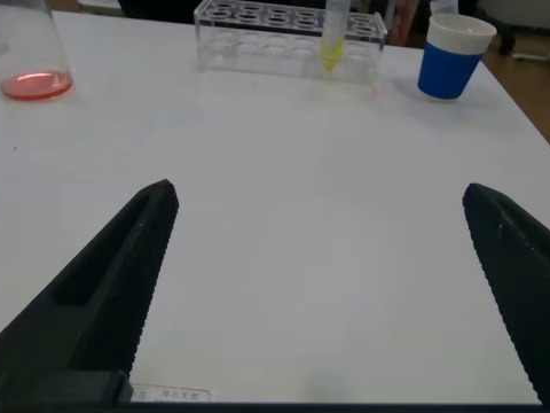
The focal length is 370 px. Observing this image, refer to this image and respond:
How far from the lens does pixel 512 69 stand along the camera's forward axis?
8.004 feet

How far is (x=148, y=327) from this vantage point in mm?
236

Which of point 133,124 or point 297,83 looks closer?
point 133,124

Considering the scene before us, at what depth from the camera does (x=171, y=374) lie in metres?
0.216

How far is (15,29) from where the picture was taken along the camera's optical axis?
378 millimetres

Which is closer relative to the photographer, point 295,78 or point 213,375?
point 213,375

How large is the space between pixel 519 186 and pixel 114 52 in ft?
1.768

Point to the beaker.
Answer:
[28,52]

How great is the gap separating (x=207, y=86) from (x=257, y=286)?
306 millimetres

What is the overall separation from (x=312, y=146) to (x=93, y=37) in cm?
40.4

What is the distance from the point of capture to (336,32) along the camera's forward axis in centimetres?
46.3

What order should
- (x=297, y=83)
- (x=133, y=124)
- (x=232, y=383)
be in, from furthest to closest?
1. (x=297, y=83)
2. (x=133, y=124)
3. (x=232, y=383)

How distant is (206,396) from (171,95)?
0.353 metres

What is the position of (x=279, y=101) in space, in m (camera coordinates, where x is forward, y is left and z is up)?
(0.457, -0.005, 0.128)

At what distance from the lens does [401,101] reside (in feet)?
1.570

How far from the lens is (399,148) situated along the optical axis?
398mm

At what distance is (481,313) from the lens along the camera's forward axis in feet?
0.835

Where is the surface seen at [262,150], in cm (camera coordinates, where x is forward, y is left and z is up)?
(38.1, 1.2, 5.6)
